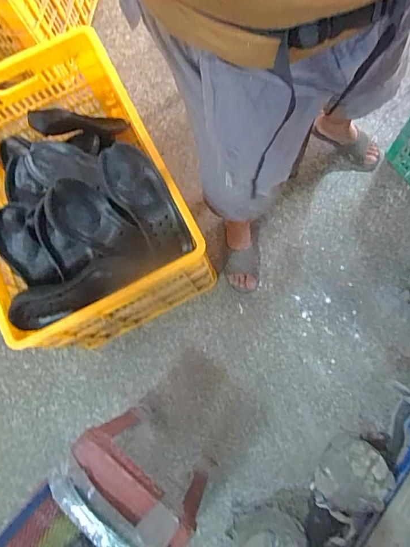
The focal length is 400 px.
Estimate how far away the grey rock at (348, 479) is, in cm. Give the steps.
Edges: (312, 482), (394, 482)
Real size ≈ 23.0 cm
Size in pixels = 394 - 312 = 82 px
Distance from the camera = focal length * real size / size in pixels = 400 * 23.0 / 82 = 112.2 cm
